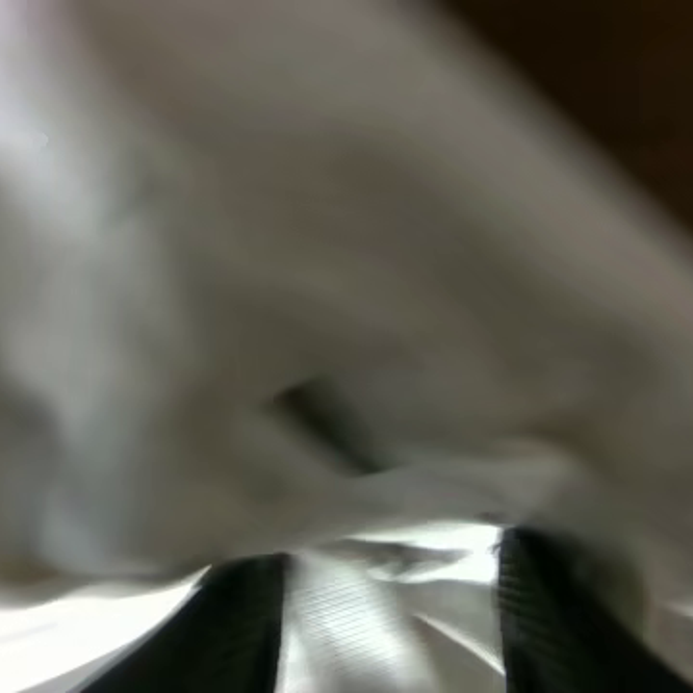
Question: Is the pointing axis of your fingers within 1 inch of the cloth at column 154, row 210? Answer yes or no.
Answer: no

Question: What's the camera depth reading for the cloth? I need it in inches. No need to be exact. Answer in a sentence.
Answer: Relative to the camera, the cloth sits at a depth of 3 inches.

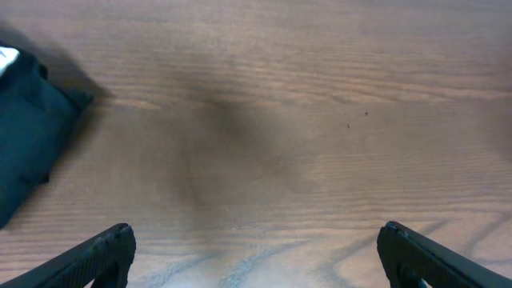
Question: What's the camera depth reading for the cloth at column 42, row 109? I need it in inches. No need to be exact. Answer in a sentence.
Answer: Relative to the camera, the cloth sits at a depth of 9 inches.

